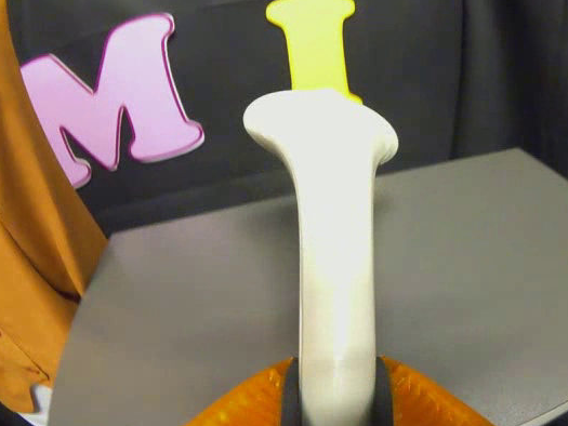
the surface at column 446, row 155 range from camera - 78.4 cm
sensor-to-surface at column 304, row 384 distance - 11.4 cm
camera depth of the grey table located at column 506, row 282 - 20.4 cm
the surface at column 144, row 97 camera range - 61.2 cm
